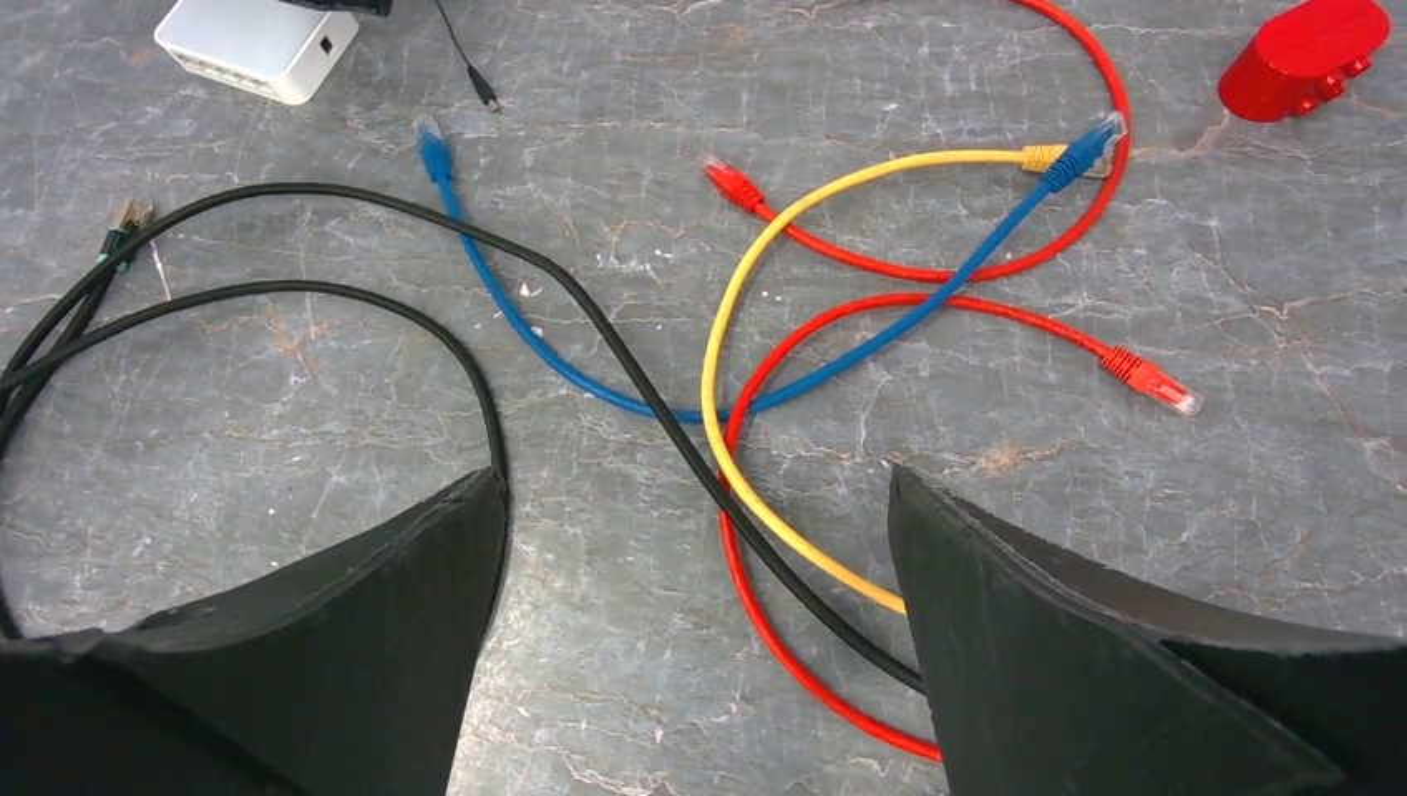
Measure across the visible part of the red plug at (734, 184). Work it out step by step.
Actual span: about 3.9 cm
Edge pixels: (705, 156), (757, 207)
Apparent span = sqrt((757 - 705)^2 + (207 - 156)^2) = 73 px
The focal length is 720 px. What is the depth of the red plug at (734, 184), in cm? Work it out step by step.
Distance = focal length * actual span / apparent span = 720 * 3.9 / 73 = 38.5 cm
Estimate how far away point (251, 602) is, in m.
0.080
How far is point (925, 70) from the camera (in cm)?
39.5
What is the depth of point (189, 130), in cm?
43.6
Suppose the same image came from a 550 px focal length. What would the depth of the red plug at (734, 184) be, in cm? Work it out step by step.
Distance = focal length * actual span / apparent span = 550 * 3.9 / 73 = 29.4 cm
